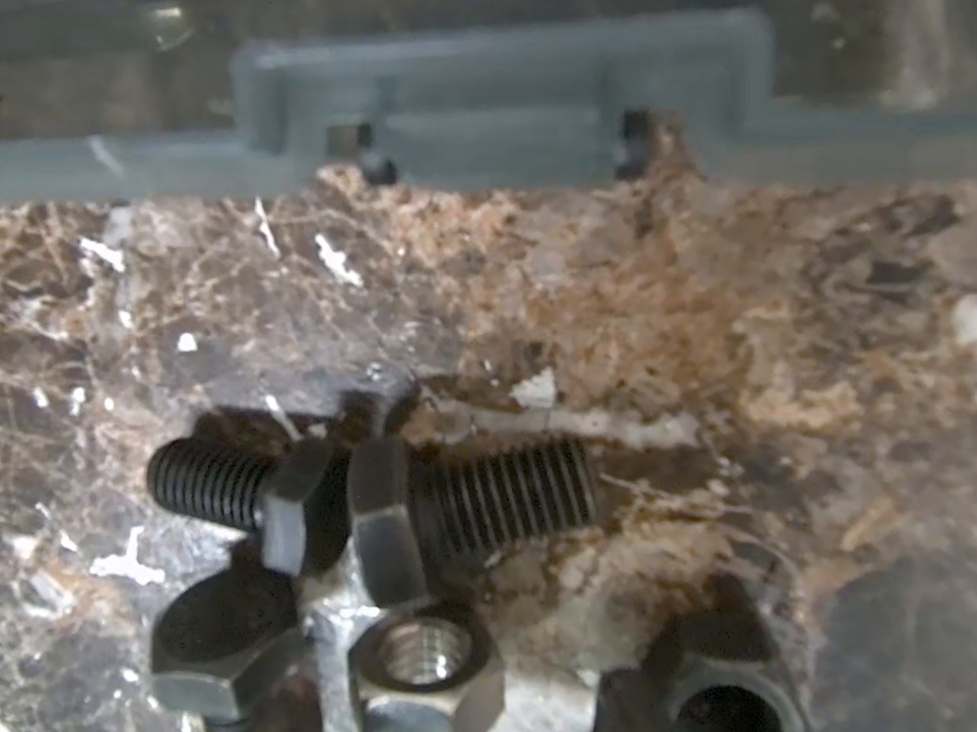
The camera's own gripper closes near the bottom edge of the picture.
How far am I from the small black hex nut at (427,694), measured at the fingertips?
That's about 0.6 cm.

